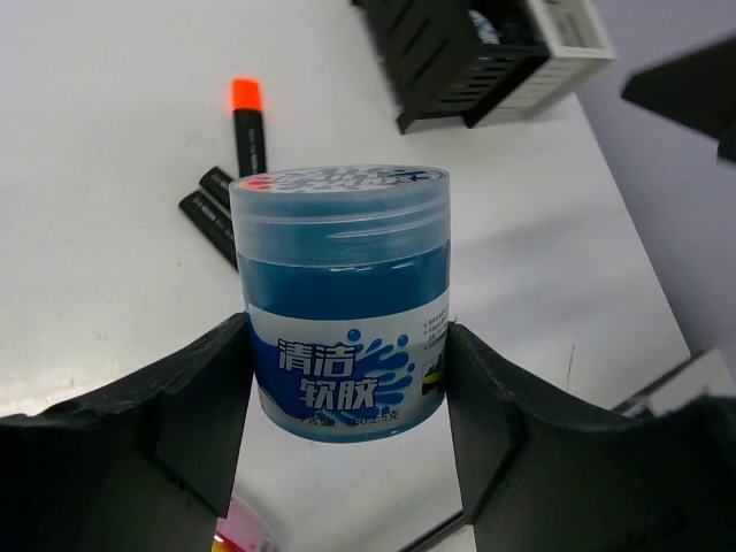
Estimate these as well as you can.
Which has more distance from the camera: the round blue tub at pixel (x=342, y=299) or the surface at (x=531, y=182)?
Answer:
I think the surface at (x=531, y=182).
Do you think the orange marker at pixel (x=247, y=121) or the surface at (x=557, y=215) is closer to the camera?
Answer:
The orange marker at pixel (x=247, y=121) is closest.
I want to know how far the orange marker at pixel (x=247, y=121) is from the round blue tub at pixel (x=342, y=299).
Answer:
Straight line: 33.9 centimetres.
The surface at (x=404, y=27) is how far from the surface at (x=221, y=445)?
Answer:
Best guess: 45.6 centimetres.
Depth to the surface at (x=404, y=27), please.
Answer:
It's about 45.1 centimetres away.
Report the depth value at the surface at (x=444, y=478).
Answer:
40.6 centimetres, roughly.
